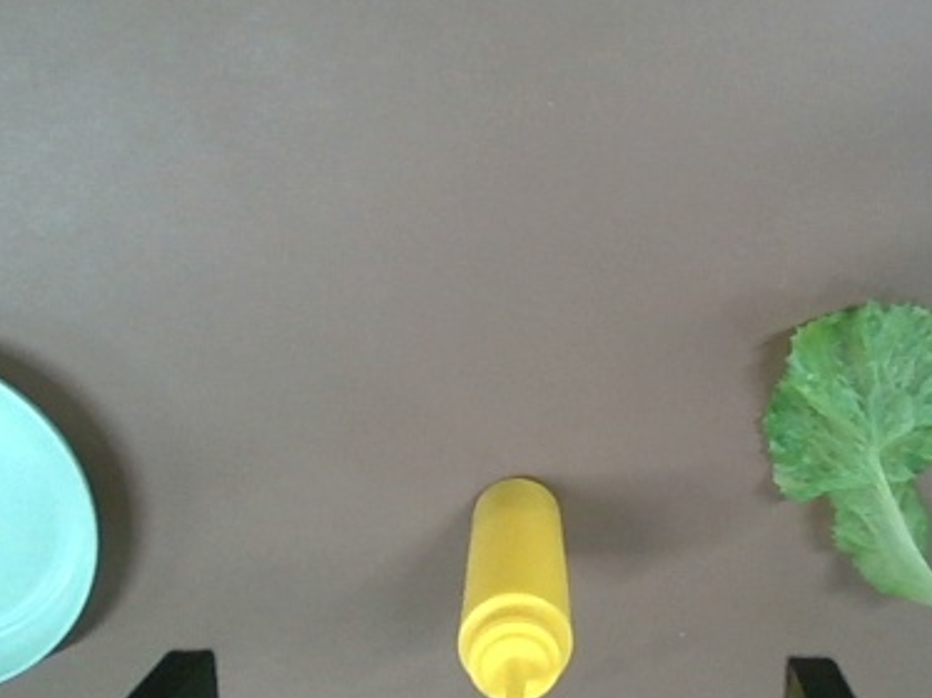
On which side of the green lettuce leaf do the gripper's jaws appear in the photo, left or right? Left.
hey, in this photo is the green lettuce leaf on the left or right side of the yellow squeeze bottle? Right.
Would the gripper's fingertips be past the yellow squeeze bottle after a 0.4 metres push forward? Yes.
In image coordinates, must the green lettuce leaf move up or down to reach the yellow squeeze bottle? Down.
